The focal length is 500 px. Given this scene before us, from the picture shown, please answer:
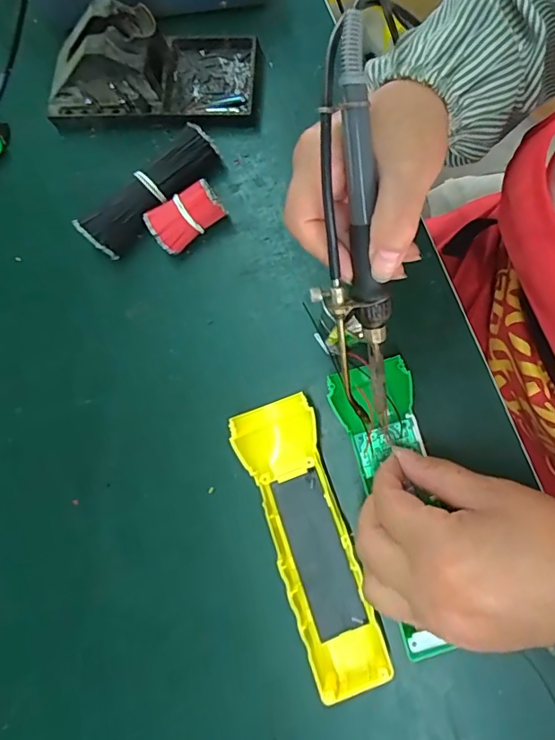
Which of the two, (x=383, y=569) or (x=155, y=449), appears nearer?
(x=383, y=569)

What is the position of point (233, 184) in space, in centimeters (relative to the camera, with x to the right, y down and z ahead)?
(-3.2, -14.5, 36.8)

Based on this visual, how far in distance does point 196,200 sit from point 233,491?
19.4cm

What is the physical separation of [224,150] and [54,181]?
0.438 ft

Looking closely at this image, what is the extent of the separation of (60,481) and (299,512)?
0.156 m

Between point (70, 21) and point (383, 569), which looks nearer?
point (383, 569)

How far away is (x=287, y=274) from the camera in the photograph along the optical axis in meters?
0.354

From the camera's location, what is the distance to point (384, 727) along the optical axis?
32.5 cm

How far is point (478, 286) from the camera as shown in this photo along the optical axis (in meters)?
0.438

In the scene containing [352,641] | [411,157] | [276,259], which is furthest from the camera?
[276,259]

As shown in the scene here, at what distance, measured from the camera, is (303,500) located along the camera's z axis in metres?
0.328

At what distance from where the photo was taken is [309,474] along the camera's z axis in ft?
1.078

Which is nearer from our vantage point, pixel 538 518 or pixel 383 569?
pixel 538 518

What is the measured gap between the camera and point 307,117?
366 millimetres

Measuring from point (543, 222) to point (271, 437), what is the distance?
0.207m

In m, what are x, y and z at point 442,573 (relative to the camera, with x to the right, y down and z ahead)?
(0.074, 0.084, 0.232)

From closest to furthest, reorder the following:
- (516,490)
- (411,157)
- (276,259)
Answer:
(411,157)
(516,490)
(276,259)

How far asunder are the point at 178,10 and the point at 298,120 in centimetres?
14.3

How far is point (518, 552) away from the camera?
0.724 feet

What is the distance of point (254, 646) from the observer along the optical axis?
34.2cm

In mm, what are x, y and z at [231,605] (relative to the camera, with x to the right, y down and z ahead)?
(-23, 134, 345)

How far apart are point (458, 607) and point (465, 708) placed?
121 mm

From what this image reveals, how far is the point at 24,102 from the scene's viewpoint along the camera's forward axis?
15.59 inches
